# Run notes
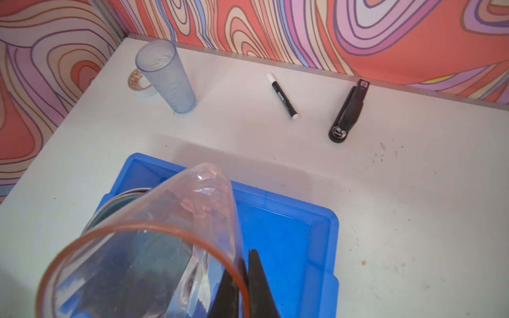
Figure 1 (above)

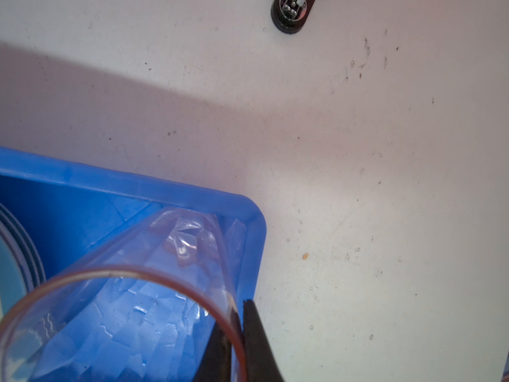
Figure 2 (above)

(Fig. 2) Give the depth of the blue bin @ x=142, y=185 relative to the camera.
11.0 cm

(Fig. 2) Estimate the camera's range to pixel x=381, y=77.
25.0 cm

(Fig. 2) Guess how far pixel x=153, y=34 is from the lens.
19.4 cm

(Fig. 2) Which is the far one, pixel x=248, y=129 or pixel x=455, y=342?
Pixel x=455, y=342

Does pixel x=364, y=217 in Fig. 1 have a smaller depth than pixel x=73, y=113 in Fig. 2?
Nope

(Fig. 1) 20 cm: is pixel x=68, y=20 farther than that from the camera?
Yep

